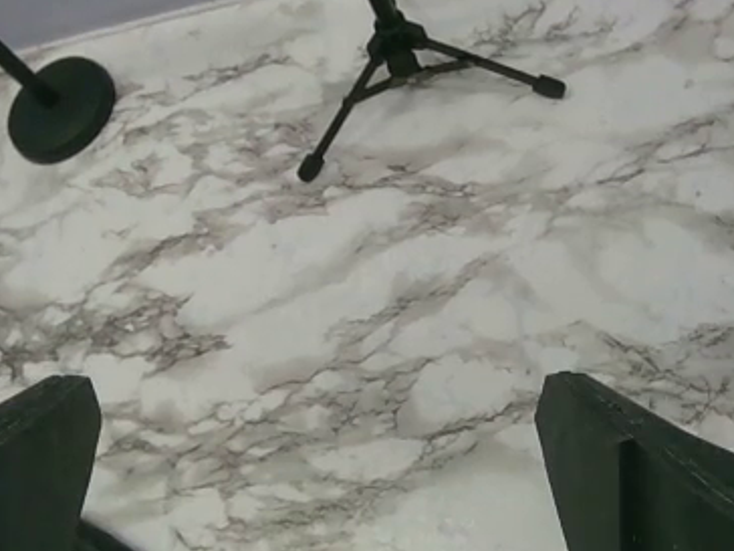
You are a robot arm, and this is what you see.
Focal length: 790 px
point [148, 455] depth value (cm): 56.0
depth to point [408, 299] (cm): 54.5
which farther point [503, 313] or point [73, 105]: point [73, 105]
estimated depth of point [466, 410] (cm): 50.1
point [587, 63] to point [503, 313] dist (cm): 19.8
